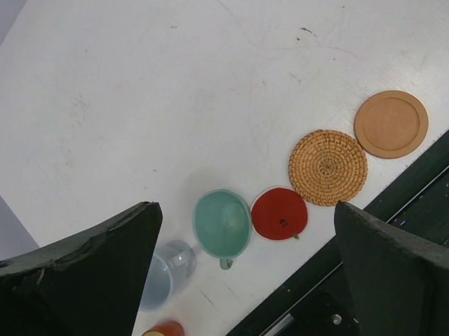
> Keeping the gripper fixed, which way in the image must the tan coaster seen at (x=327, y=159) be moved to line up with it: left or right?
left
> Is the gripper to the right or left of the red coaster seen at (x=280, y=213) in the image?
left
> With the tan coaster seen at (x=327, y=159) as reference, answer right or left: where is the mint green cup in the image?
left
> Direction in the image for moving the tan coaster seen at (x=327, y=159) to the red coaster seen at (x=280, y=213)? Answer up or down.
down
